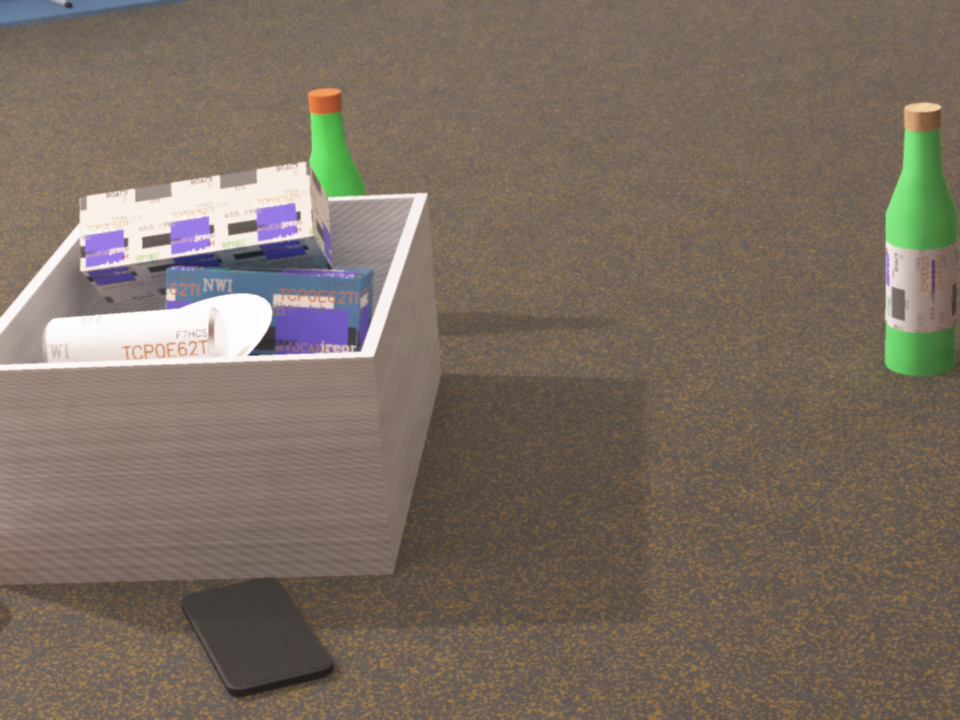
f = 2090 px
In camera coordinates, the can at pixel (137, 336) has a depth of 5.2 ft.
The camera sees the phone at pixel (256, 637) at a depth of 4.7 ft.
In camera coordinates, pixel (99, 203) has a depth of 5.8 ft.
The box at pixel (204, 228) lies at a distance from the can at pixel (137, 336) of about 0.6 ft.
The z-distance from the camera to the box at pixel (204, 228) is 5.7 ft.
